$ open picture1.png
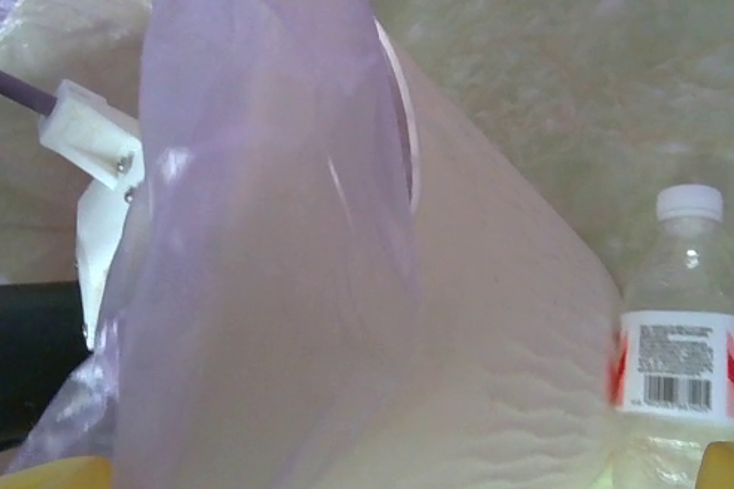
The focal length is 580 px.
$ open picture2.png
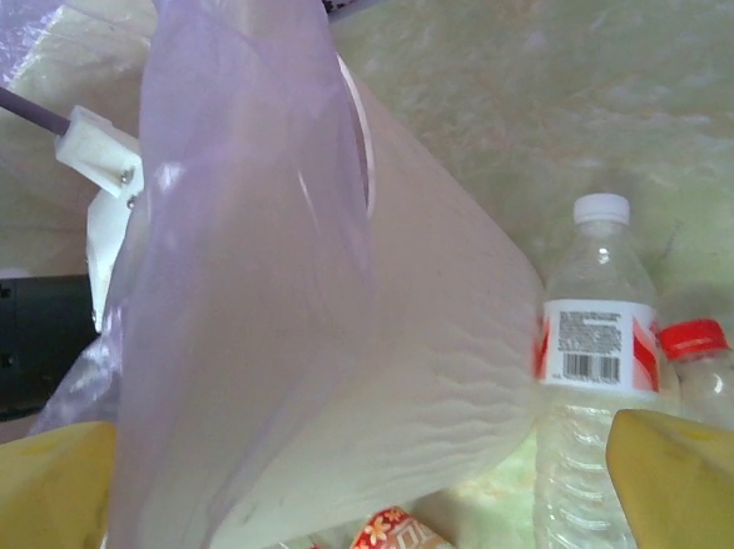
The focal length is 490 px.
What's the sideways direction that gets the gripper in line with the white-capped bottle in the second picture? right
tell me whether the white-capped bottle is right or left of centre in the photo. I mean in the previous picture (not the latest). right
